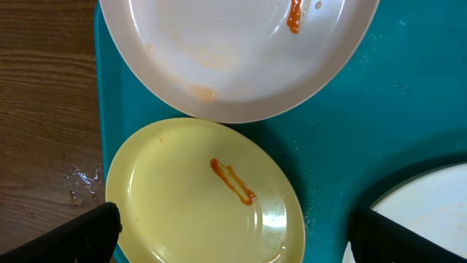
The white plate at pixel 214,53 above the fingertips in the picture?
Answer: yes
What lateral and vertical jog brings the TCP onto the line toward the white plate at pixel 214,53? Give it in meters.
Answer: 0.015 m left and 0.046 m up
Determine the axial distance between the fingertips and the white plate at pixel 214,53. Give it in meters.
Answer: 0.123 m
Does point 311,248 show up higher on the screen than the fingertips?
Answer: no
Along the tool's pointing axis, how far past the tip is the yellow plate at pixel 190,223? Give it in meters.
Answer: 0.096 m
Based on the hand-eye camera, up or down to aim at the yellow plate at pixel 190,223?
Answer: down
